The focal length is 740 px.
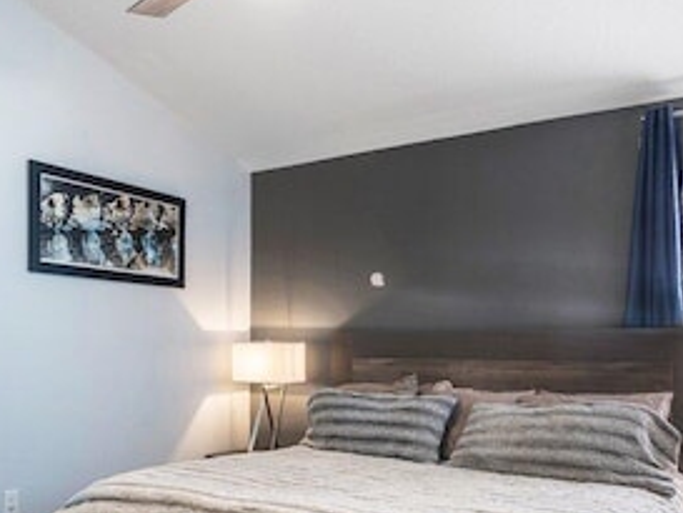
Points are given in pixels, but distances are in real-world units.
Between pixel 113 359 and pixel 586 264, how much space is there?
8.42 feet

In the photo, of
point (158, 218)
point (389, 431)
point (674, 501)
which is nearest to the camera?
point (674, 501)

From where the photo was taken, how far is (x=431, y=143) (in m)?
4.45

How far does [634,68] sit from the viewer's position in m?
3.67

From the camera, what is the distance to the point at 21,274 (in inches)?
140

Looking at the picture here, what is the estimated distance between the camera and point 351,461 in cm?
330

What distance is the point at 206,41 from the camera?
12.6 ft

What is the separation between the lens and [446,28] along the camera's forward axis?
356 cm

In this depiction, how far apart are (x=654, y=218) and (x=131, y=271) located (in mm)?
2709

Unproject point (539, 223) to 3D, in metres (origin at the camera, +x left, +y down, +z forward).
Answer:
(-1.02, -0.15, 4.06)

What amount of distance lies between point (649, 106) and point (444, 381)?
167cm

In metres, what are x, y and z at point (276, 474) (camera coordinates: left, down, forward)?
(0.26, 0.87, 2.84)

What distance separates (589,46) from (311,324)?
7.24 ft

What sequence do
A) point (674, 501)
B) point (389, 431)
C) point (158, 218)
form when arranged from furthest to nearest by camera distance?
point (158, 218)
point (389, 431)
point (674, 501)

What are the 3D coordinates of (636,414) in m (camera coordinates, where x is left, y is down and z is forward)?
(-1.18, 0.65, 3.02)

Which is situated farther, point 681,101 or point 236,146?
point 236,146

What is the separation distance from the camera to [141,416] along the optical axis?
163 inches

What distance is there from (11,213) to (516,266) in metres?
2.62

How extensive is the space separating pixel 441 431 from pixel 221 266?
6.77 ft

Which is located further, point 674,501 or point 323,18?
point 323,18

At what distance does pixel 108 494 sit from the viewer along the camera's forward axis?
8.25 feet

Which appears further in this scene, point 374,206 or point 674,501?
point 374,206

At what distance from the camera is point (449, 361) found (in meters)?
4.08
